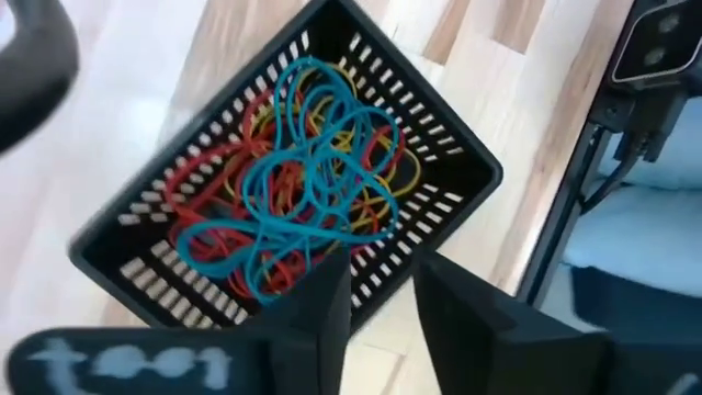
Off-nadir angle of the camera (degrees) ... 9°
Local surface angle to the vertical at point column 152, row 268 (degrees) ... 14°
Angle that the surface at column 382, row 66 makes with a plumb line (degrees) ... 14°
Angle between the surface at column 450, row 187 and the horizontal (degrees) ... 79°
